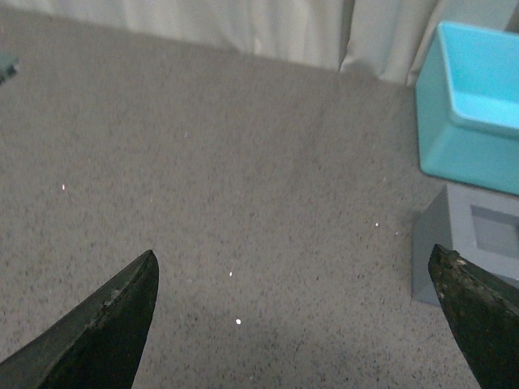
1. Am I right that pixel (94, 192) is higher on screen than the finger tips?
yes
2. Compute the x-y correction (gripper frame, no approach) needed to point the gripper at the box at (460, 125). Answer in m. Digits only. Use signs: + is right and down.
0.21, 0.04
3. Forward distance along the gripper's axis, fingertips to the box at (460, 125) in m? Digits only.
0.27
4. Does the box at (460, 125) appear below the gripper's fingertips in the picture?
no
